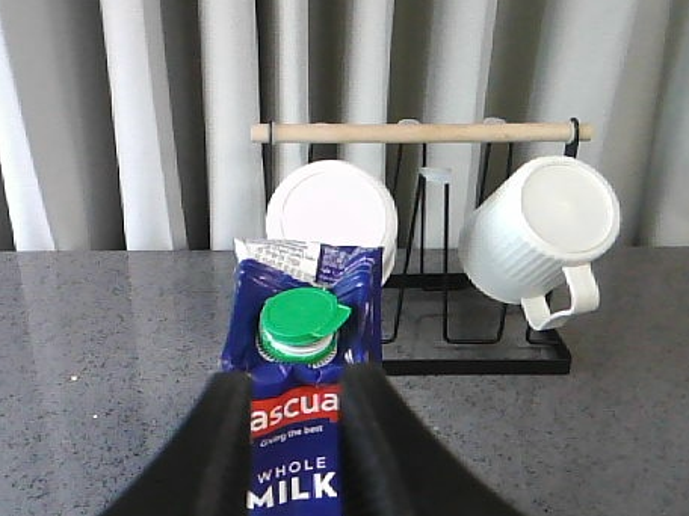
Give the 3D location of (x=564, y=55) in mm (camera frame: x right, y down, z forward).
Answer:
(194, -180, 662)

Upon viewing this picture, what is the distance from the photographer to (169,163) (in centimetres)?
65.9

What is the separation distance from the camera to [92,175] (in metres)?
0.693

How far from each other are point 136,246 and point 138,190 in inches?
2.51

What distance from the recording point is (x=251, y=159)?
656mm

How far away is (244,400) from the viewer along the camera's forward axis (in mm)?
102

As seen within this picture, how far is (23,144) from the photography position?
642 millimetres

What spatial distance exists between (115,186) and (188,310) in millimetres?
172

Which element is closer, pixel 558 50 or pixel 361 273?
pixel 361 273

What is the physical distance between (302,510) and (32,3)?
0.495 metres

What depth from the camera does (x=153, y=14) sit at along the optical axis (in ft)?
1.949

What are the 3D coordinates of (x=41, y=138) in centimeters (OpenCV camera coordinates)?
(-26.8, -10.6, 64.5)

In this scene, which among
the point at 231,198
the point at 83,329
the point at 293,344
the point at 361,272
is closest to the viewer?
the point at 293,344

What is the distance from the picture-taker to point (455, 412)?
0.525 metres

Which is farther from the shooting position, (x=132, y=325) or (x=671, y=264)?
(x=671, y=264)

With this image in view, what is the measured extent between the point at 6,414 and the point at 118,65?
0.955 ft

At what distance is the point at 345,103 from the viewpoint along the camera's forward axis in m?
0.642

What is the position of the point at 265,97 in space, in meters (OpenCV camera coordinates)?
(-0.069, -0.139, 0.634)

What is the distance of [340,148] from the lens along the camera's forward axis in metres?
0.633

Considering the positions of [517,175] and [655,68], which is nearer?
[517,175]

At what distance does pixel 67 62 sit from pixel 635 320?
0.536 metres

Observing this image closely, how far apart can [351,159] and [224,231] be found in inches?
6.10

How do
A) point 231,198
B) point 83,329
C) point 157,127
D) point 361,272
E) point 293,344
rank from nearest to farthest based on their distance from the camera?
point 293,344 < point 361,272 < point 83,329 < point 157,127 < point 231,198
